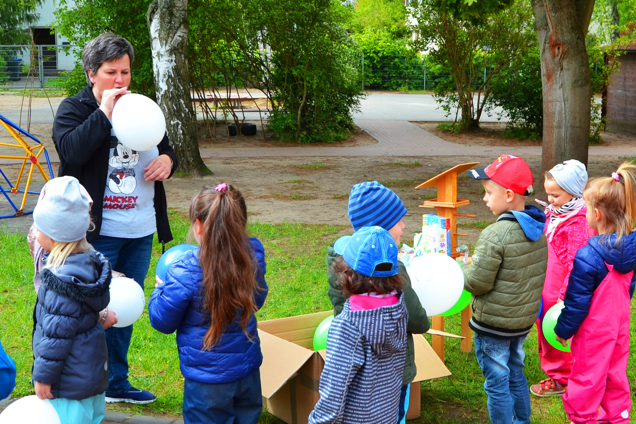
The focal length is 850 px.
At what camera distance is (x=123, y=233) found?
4262 millimetres

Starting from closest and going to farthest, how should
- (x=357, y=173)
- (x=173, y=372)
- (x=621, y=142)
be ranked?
(x=173, y=372) → (x=357, y=173) → (x=621, y=142)

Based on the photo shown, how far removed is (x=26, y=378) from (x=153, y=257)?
9.32 feet

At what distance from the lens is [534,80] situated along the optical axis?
65.0 ft

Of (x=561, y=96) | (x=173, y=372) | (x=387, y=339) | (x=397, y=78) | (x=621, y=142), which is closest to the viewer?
(x=387, y=339)

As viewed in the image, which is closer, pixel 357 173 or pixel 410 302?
pixel 410 302

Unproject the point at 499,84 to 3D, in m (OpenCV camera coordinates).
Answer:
(4.38, -3.06, 20.35)

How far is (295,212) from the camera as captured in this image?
34.6 feet

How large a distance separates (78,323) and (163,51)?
998 cm

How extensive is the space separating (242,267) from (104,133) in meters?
1.14

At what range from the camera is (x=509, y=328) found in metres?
3.93

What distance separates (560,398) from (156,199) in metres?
2.52

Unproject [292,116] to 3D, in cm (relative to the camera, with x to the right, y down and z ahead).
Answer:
(-58, -218, 1949)

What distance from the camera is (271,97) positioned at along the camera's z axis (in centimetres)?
1978

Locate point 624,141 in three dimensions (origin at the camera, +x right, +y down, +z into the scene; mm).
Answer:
(7469, -1708, 20432)

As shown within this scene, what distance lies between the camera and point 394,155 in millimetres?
17012

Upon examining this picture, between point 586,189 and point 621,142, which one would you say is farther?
point 621,142

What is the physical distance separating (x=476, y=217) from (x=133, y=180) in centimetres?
626

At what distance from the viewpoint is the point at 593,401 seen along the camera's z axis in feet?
13.4

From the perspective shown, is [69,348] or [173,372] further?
[173,372]

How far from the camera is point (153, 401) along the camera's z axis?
4.76 meters

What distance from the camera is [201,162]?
44.9ft

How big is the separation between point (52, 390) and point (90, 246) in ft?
1.92
